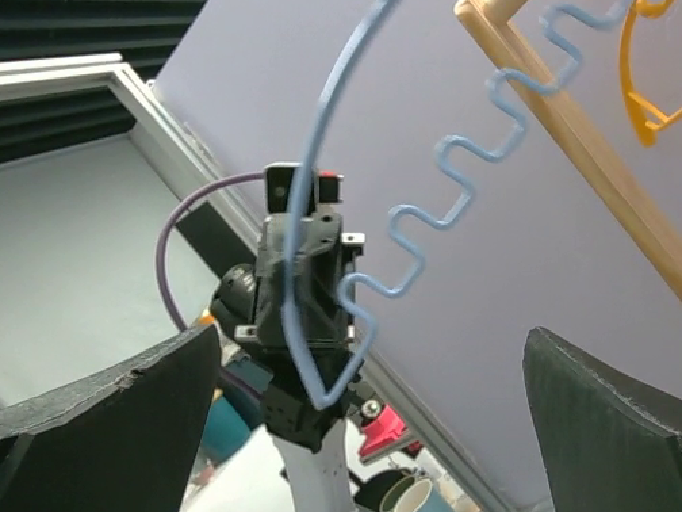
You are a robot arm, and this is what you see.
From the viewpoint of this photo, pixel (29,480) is 7.5 cm away.
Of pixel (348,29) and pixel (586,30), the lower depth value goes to pixel (586,30).
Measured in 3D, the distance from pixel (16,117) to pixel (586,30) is 332.7 cm.
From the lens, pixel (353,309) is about 37.1 cm away.
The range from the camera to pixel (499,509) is 78.8 cm.
